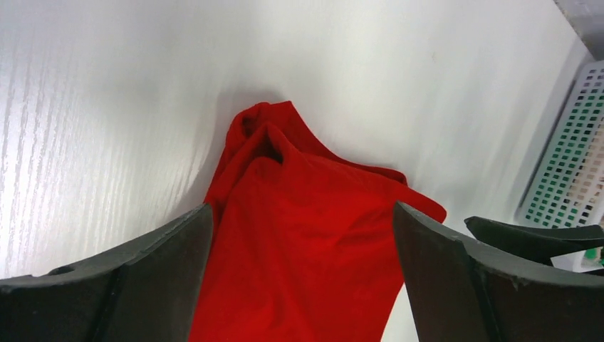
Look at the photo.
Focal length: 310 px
Between point (392, 189) and point (585, 168), the greater distance from the camera belongs to point (585, 168).
A straight line from point (366, 281) to point (585, 168) would be thirty-seven centimetres long.
The straight-line distance between point (88, 218) and point (563, 244) is forty centimetres.
When point (88, 218) and point (355, 169) are compared by camera distance, the farther is point (355, 169).
Judging by eye, point (117, 236) is twenty centimetres from the camera.
The camera is separated from point (563, 244) by thirty centimetres.
The z-distance from the camera to point (366, 281) is thirty-one centimetres.
